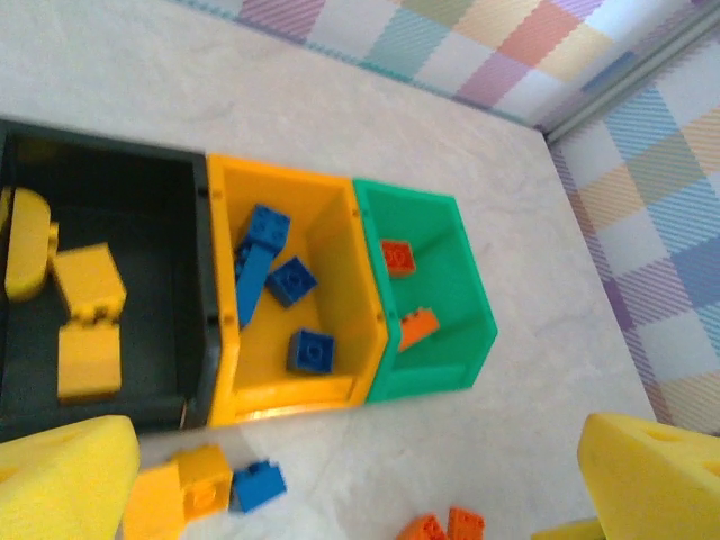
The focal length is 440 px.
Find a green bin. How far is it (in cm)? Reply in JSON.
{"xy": [450, 293], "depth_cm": 42.4}
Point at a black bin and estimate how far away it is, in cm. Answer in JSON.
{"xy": [125, 191], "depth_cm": 31.4}
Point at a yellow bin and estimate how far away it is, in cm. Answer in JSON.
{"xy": [339, 241], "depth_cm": 36.6}
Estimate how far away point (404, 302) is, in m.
0.451
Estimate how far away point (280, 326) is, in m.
0.366
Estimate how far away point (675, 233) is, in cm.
67.2
